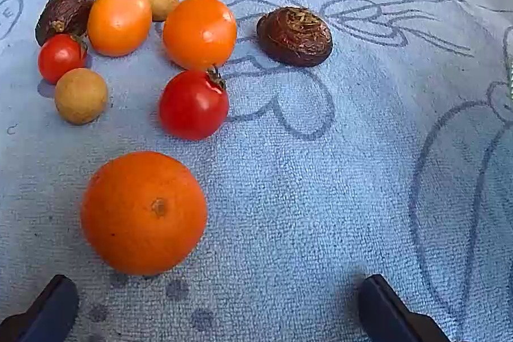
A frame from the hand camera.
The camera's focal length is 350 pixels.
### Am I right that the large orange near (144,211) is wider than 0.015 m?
yes

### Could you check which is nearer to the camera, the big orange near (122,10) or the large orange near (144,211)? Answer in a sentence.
Looking at the big orange near (122,10) and the large orange near (144,211), the camera sits closer to the large orange.

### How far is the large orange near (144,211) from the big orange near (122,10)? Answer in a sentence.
The distance of the large orange near (144,211) from the big orange near (122,10) is about 12.1 cm.

